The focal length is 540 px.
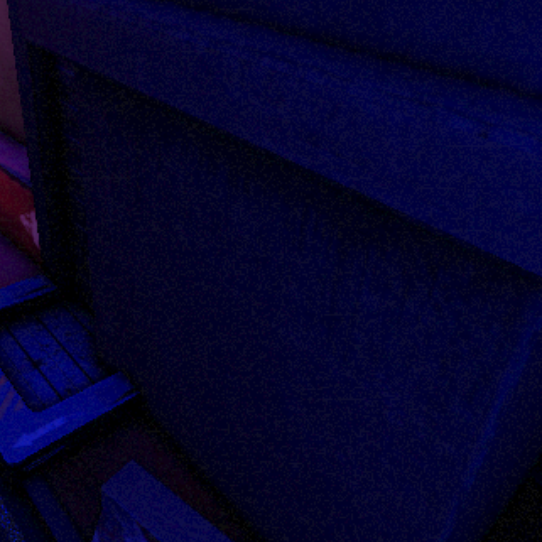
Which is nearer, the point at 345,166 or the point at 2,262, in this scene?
the point at 345,166

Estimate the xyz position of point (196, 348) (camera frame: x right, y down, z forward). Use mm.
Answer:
(-603, 598, 4383)

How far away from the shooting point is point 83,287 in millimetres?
6669

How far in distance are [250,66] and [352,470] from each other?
2.47 meters

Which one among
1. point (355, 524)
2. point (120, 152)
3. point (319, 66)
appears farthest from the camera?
point (120, 152)

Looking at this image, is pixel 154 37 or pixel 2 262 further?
pixel 2 262

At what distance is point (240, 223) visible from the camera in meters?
3.42

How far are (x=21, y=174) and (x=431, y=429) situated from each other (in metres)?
6.32

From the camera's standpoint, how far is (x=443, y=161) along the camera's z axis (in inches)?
77.8

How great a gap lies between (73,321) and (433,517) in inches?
192

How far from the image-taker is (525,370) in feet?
8.23

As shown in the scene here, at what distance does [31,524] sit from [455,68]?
16.0 ft

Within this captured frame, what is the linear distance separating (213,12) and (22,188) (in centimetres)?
508

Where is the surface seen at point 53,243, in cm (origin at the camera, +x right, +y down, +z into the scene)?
(-263, -35, 641)

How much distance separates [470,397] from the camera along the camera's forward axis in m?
2.64

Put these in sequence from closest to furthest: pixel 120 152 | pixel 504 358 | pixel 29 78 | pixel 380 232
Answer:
pixel 504 358
pixel 380 232
pixel 120 152
pixel 29 78

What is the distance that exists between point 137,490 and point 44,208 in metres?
3.61

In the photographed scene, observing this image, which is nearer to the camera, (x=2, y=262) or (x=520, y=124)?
(x=520, y=124)

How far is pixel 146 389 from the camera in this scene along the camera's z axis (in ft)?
17.7

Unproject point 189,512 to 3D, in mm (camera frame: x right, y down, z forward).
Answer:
(-569, 1642, 3891)

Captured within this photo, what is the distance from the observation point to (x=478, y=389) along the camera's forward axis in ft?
8.49

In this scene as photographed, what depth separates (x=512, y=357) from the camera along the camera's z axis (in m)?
2.40

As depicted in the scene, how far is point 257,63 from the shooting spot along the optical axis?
2.45 meters
